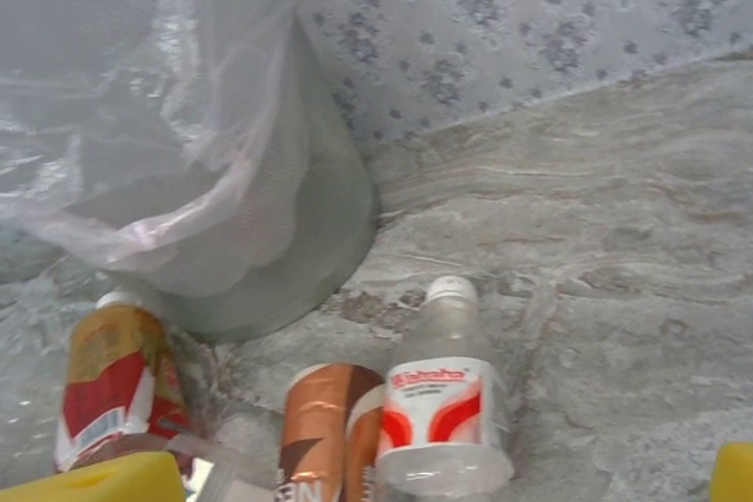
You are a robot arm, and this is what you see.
(1) Swiping on a touchscreen showing this image from the red-and-white label @ 437,414 straight over to the orange-and-red bottle @ 115,386, would the swipe go left or right?
Solution: left
(2) Sweeping the orange-and-red bottle @ 115,386 farther from the red-and-white label @ 437,414: fingers go on which side of the orange-and-red bottle @ 115,386, right or left, in the camera view?
Solution: right
(3) If the right side of the image is trimmed away right up to the gripper, is the brown-labelled bottle @ 322,476 removed?
Solution: no
